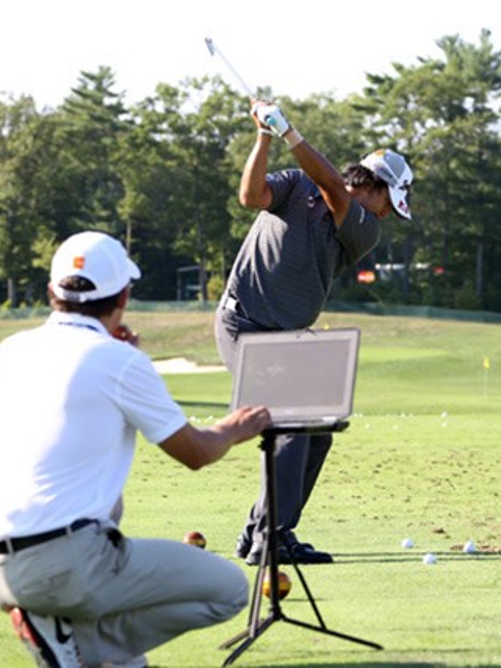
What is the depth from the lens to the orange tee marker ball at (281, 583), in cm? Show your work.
Edges: (262, 585), (292, 585)
Real size across the line of sight: about 14.8 cm
Size in the image = 292 - 262 = 30 px
Focal length: about 2810 px
Distance = focal length * real size / size in the image = 2810 * 14.8 / 30 = 1386.3 cm
